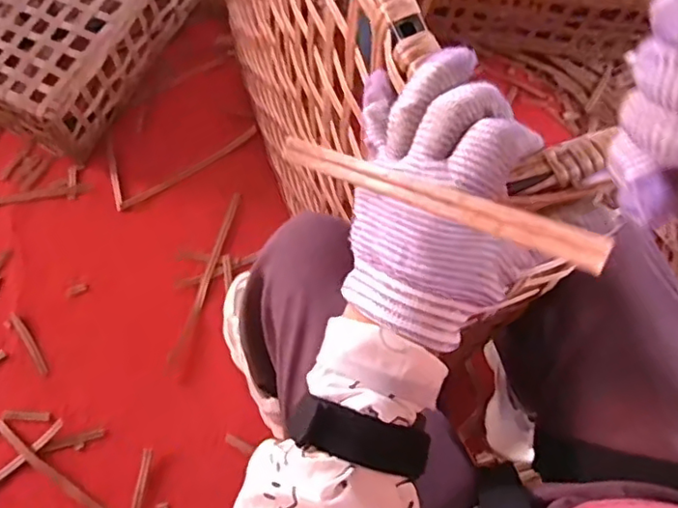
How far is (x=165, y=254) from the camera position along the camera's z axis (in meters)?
0.902

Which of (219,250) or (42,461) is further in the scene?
(219,250)

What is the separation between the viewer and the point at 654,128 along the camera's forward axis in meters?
0.205

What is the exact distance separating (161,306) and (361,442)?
659 millimetres

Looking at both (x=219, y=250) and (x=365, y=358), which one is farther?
(x=219, y=250)

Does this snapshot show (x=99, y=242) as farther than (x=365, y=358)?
Yes

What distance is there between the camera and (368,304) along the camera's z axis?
0.274 metres

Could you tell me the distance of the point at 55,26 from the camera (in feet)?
2.928

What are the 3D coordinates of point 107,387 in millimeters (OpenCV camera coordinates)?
(-320, 185, 826)

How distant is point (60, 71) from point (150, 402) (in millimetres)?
492

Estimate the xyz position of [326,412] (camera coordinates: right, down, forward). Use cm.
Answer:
(-0.5, 7.0, 26.1)

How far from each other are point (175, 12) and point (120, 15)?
130mm

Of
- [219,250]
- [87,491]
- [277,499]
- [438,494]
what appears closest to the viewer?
[277,499]

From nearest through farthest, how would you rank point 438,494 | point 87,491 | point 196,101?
1. point 438,494
2. point 87,491
3. point 196,101

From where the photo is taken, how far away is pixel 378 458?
0.868ft

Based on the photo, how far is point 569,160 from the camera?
268 millimetres

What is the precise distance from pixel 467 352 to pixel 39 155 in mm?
740

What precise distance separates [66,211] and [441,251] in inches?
32.54

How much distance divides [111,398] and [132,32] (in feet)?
1.835

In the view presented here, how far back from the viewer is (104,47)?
0.887 meters

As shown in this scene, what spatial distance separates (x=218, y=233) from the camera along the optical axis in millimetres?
918

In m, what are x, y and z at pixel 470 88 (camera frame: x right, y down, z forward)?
(0.057, -0.072, 0.258)

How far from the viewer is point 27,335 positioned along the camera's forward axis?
847 millimetres
